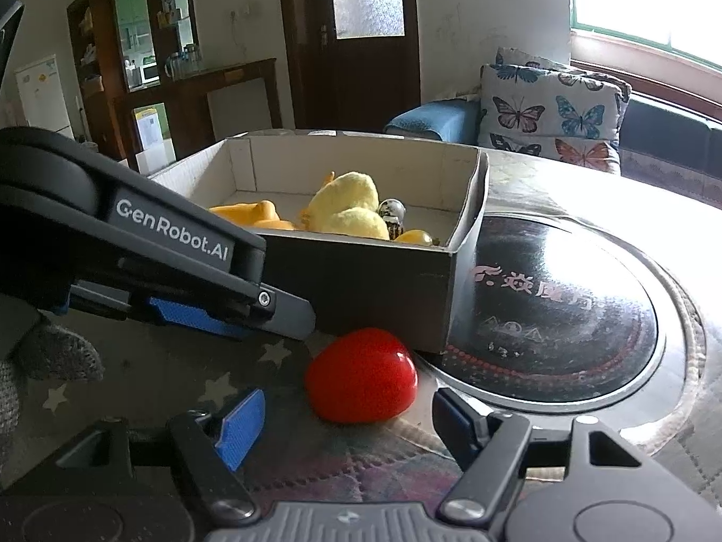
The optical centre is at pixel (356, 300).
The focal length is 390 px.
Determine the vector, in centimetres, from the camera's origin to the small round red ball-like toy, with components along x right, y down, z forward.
(0.8, 3.7, 18.5)

